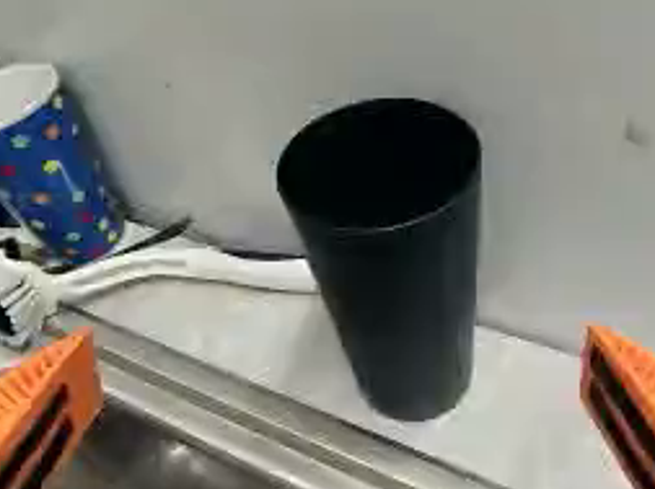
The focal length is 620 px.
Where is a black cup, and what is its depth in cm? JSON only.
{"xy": [376, 179], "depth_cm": 30.8}
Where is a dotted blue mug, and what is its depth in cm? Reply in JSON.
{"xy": [9, 128], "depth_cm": 39.7}
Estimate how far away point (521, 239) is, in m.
0.325
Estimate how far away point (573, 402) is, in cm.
34.4
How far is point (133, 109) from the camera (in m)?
0.430
